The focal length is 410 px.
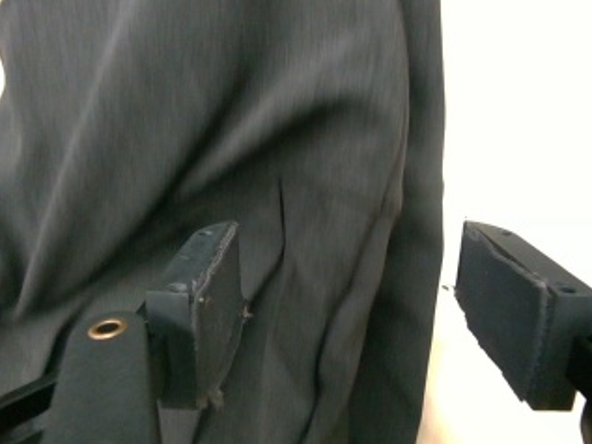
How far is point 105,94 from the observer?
138mm

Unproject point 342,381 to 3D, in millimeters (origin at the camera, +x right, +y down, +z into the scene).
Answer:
(16, 54, 137)

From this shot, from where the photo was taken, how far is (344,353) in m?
0.14

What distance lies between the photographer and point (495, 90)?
19.0 cm

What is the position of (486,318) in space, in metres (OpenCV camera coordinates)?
(0.040, 0.020, 0.083)

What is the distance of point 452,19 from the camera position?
0.698 ft

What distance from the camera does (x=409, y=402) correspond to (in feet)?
0.47

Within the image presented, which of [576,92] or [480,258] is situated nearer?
[480,258]

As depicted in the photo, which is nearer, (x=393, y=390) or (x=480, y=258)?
(x=480, y=258)

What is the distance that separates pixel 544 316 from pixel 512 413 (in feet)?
0.30

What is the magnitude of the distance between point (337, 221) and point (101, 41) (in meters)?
0.11

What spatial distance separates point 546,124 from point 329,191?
0.378ft

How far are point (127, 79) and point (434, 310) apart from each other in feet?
0.44

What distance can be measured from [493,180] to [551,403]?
0.12 m

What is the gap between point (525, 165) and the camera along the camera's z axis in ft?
0.56

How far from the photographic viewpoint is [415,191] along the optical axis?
155mm

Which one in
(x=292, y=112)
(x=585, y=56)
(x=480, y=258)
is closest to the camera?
(x=480, y=258)

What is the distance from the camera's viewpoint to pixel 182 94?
0.442 ft

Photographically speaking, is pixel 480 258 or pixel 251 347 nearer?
pixel 480 258

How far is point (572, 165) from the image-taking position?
6.64 inches

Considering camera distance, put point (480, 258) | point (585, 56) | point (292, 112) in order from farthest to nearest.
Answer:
point (585, 56)
point (292, 112)
point (480, 258)

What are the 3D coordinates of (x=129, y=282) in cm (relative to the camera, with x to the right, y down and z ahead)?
(-6.0, 2.2, 15.0)

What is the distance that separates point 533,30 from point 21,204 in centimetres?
24.9
